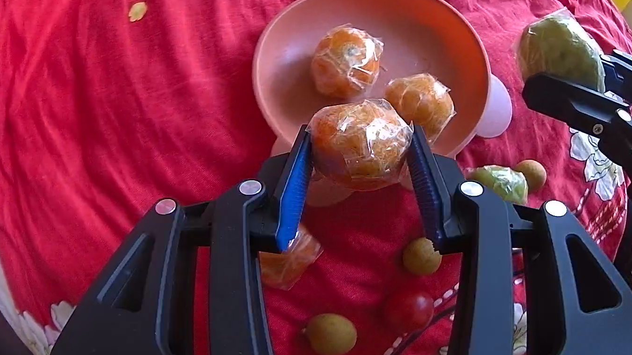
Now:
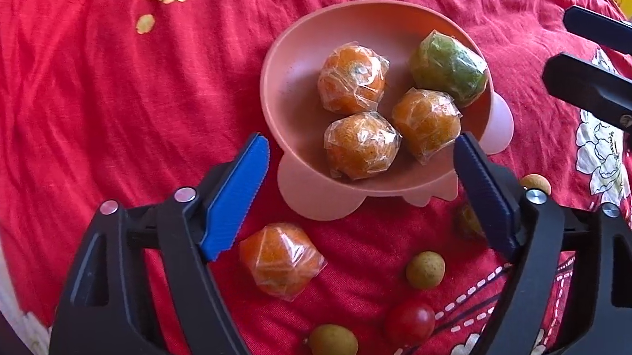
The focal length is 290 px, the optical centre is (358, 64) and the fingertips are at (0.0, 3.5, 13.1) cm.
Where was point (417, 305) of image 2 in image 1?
[415, 292]
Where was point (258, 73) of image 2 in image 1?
[250, 58]
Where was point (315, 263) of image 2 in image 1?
[311, 250]
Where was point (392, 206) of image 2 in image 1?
[388, 191]
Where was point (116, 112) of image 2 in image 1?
[108, 100]
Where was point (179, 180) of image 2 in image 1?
[171, 167]
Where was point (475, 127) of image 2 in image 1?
[471, 110]
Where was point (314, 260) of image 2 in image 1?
[310, 247]
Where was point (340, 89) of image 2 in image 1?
[333, 71]
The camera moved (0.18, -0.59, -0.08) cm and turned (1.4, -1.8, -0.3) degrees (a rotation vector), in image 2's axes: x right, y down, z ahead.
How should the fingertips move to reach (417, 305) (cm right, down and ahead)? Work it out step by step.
Match in image 1: (415, 292)
Lens distortion: too large to triangulate
Depth by eye ≈ 11.8 cm
Right of the camera ≈ 3.3 cm
Down from the camera ≈ 13.4 cm
From the fingertips = (right, down, depth) - fingertips = (3.3, 13.4, 11.8) - (0.0, 3.5, 13.1) = (3.3, 9.9, -1.3) cm
Is that point where the fingertips would close? no
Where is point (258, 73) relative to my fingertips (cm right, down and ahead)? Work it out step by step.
Match in image 1: (250, 58)
Lens distortion: small
Corrected for the turn = (250, 58) rotated by (-1.4, 1.8, 0.3) degrees = (260, 65)
Parallax in y = 65 - 73 = -8 px, too small to triangulate
Depth by eye ≈ 18.1 cm
Right of the camera ≈ -6.6 cm
Down from the camera ≈ 0.6 cm
From the fingertips = (right, down, depth) - fingertips = (-6.6, 0.6, 18.1) - (0.0, 3.5, 13.1) = (-6.6, -2.9, 5.0) cm
Is that point where the fingertips would close? no
